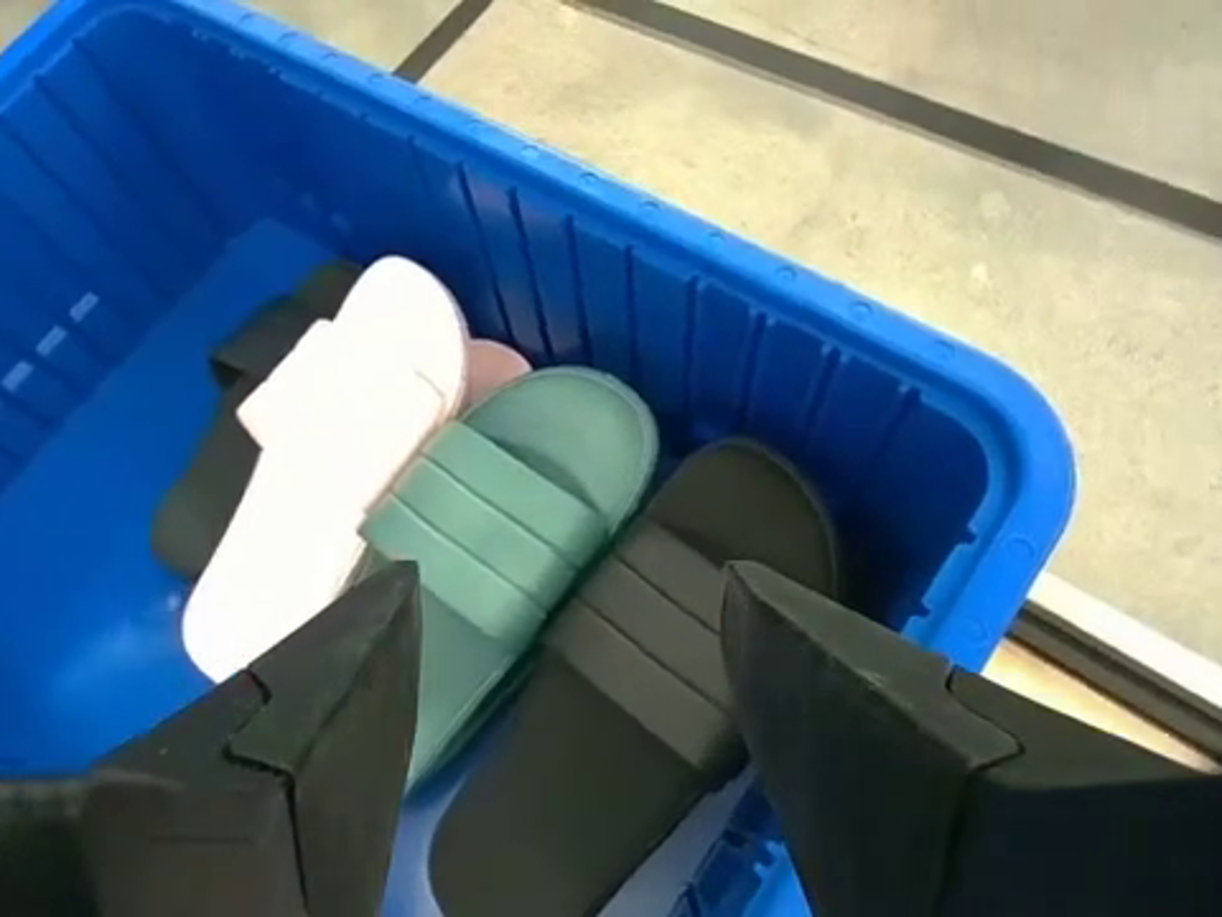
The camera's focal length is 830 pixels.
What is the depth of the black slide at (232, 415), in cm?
53.6
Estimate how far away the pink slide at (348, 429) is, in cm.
44.3
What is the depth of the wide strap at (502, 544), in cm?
39.2
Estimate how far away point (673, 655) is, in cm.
34.0
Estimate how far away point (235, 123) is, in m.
0.53
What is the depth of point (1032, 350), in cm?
138.5
